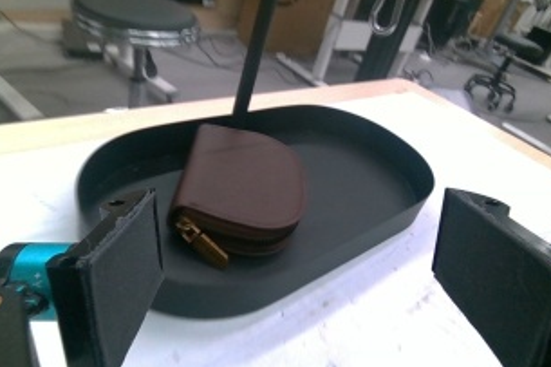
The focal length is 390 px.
So how far away from us is the brown pouch in this picture (centimeters)? A rough figure will do.
~25 cm.
Do you know how wide the brown pouch is (centimeters)? A rough figure will do.
~8 cm.
